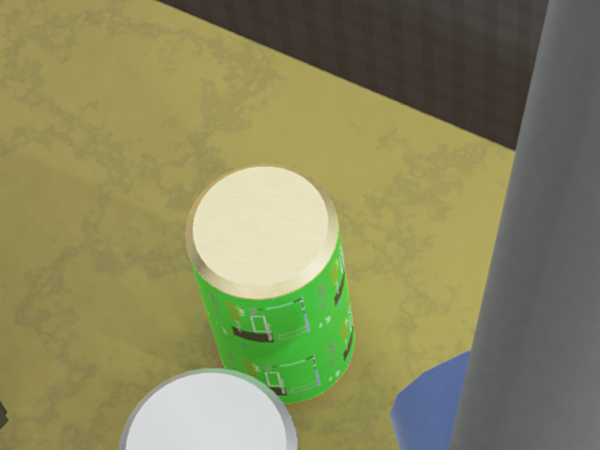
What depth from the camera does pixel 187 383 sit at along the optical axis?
2.374 feet

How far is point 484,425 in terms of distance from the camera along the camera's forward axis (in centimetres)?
54.2

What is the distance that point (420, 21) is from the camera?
1065mm

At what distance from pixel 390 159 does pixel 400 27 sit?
0.688ft

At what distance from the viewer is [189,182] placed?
0.899m

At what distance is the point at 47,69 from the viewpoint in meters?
0.941

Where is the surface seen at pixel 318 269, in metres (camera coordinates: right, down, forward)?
(0.008, 0.019, 0.734)

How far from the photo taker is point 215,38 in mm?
941

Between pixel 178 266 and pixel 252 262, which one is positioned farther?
pixel 178 266

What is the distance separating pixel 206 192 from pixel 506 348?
283 millimetres

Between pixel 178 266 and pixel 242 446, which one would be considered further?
pixel 178 266

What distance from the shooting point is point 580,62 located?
374 mm

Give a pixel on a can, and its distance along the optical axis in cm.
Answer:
[273,278], 73.0 cm

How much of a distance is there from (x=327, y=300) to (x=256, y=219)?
0.162ft

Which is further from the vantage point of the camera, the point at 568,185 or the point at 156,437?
the point at 156,437

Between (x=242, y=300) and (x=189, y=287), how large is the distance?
139 millimetres

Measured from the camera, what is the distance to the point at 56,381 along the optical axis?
0.851 metres

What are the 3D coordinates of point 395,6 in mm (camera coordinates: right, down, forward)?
(58, -134, 1066)
